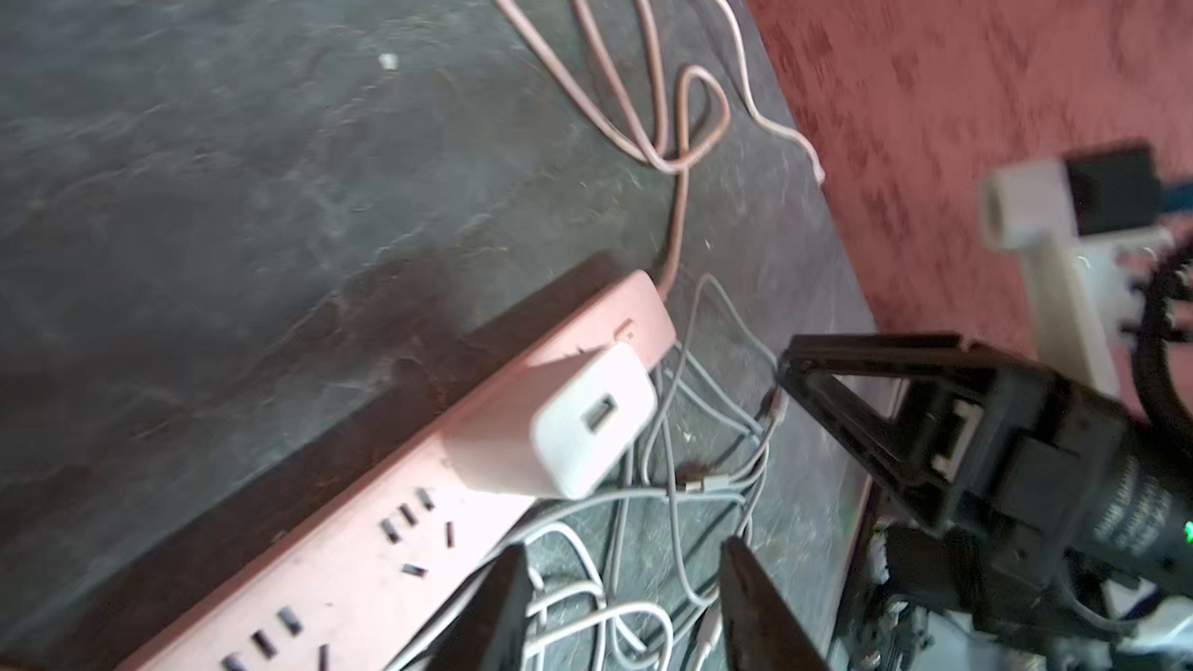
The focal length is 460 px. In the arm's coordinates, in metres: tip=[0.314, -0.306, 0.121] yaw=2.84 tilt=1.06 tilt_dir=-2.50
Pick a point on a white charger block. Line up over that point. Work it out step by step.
White charger block: pixel (540, 443)
Spot straight below the gripper: (437, 525)
Gap right in the picture ≈ -0.003 m
Gap up in the picture ≈ 0.023 m
Picture right, in the arm's axes = (cos(yaw), sin(yaw)) = (cos(2.84), sin(2.84)) = (-0.955, 0.297)
Picture up, in the arm's axes = (-sin(yaw), cos(yaw)) = (-0.297, -0.955)
Move = gap right × picture right + gap up × picture up = -0.003 × (-0.955, 0.297) + 0.023 × (-0.297, -0.955) = (-0.004, -0.023) m
New position = tip + move = (0.314, -0.306) + (-0.004, -0.023) = (0.310, -0.329) m
Distance to move = √((-0.004)² + (-0.023)²) = 0.023 m
Already lined up (within 0.02 m)? 0.023 ≥ 0.02, so no
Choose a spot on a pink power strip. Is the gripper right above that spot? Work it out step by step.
Pink power strip: pixel (286, 640)
Spot straight below the gripper: (437, 525)
Gap right in the picture ≈ -0.038 m
Gap up in the picture ≈ -0.023 m
Picture right, in the arm's axes = (cos(yaw), sin(yaw)) = (cos(2.84), sin(2.84)) = (-0.955, 0.297)
Picture up, in the arm's axes = (-sin(yaw), cos(yaw)) = (-0.297, -0.955)
Move = gap right × picture right + gap up × picture up = -0.038 × (-0.955, 0.297) + (-0.023) × (-0.297, -0.955) = (0.043, 0.011) m
New position = tip + move = (0.314, -0.306) + (0.043, 0.011) = (0.357, -0.295) m
Distance to move = √(0.043² + 0.011²) = 0.044 m
Lined up (within 0.02 m)? 0.044 ≥ 0.02, so no
